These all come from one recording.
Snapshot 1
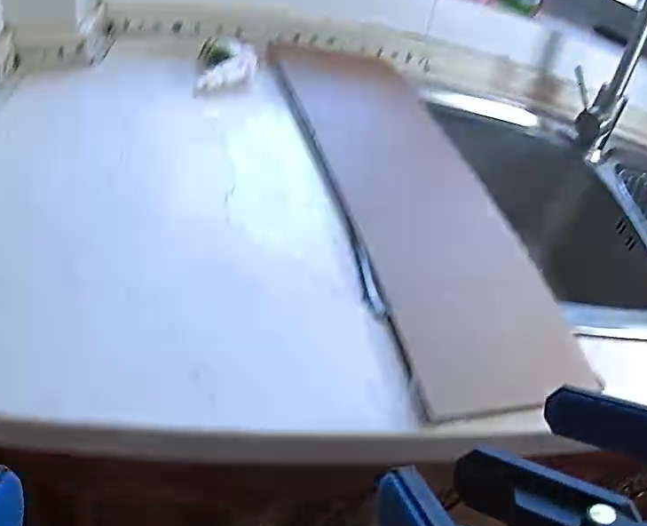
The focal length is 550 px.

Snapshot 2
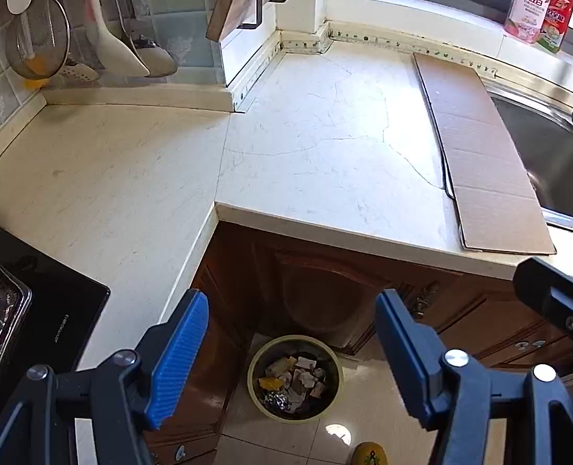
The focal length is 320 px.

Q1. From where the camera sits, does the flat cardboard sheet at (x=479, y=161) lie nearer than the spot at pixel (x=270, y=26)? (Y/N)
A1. Y.

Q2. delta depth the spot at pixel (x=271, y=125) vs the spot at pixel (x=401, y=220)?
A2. Around 11.1 cm.

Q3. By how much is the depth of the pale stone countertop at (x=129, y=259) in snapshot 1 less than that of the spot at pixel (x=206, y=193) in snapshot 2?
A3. 6.7 cm.

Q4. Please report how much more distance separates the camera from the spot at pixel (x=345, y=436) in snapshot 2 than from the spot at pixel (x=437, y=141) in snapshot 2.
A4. Around 44.7 cm.

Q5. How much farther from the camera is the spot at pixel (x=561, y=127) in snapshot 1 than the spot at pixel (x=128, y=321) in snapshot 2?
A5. 53.3 cm.

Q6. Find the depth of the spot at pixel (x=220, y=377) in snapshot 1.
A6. Around 34.0 cm.

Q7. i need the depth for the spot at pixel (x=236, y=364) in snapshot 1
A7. Around 34.9 cm.

